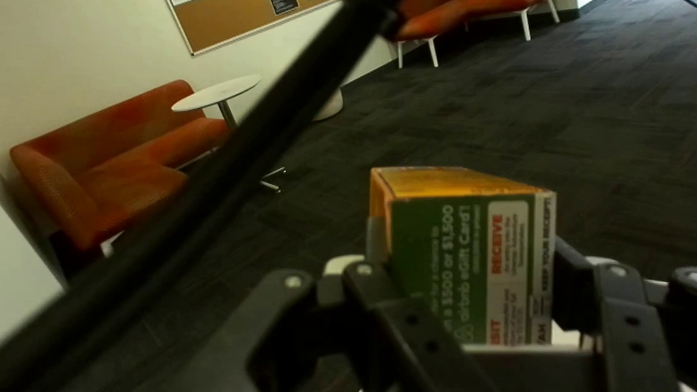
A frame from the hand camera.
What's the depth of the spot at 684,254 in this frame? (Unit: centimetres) 158.5 cm
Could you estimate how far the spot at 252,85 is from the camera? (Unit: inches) 123.5 in
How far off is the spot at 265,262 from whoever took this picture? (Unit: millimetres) 2484 mm
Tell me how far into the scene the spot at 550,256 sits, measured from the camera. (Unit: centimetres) 13.4 cm
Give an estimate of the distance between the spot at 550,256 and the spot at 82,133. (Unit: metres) 3.978 m
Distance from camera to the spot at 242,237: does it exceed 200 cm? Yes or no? Yes
